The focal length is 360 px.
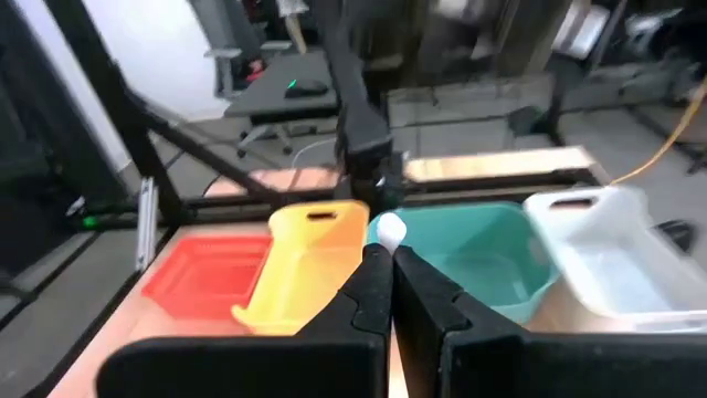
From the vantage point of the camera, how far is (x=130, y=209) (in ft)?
2.33

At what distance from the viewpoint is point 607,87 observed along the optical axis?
2901 mm

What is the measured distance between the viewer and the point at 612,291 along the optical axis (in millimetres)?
426

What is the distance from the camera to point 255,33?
2.75 m

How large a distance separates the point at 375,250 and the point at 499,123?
2805 mm

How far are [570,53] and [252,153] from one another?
9.078 feet

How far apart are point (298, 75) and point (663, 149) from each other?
204.0cm

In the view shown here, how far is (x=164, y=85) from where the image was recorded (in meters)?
3.01

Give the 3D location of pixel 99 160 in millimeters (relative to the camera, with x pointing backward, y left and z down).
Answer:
(-2275, 1666, -242)

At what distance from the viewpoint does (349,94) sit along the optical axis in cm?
52.3

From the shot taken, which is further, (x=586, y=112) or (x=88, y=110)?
(x=586, y=112)

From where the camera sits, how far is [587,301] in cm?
33.0

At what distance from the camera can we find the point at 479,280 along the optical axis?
46.6 centimetres

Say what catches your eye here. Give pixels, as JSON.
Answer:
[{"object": "small whitish trinket", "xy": [388, 230]}]

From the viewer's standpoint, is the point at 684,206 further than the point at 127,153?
Yes

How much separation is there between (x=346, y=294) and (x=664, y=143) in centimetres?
277.4

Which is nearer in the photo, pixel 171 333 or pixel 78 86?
pixel 171 333

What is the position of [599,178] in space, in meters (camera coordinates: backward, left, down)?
(-0.579, -0.389, -0.033)
